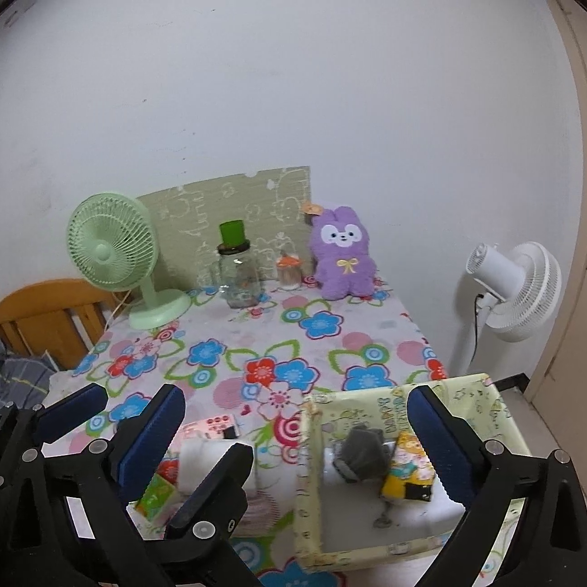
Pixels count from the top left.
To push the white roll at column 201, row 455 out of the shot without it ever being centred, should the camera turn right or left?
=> right
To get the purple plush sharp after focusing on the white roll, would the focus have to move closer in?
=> no
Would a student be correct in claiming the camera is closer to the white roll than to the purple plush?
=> yes
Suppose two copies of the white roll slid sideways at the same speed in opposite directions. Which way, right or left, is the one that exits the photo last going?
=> right
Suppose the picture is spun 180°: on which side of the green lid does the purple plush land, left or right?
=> left
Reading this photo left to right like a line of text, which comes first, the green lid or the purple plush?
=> the green lid
